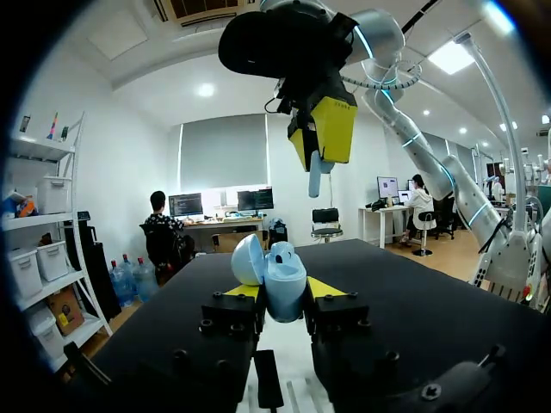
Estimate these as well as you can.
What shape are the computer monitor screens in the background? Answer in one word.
Rectangular
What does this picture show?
A gripper in the foreground holds a light blue open case while another robot arm holds a light blue piece above it, in an office with people working at desks.
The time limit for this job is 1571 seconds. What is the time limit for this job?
The time limit is 1571 seconds.
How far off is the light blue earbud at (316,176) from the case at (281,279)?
7 cm.
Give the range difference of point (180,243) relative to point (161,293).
158 cm.
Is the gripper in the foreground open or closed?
It is closed around a light blue object.
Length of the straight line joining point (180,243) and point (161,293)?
186 cm.
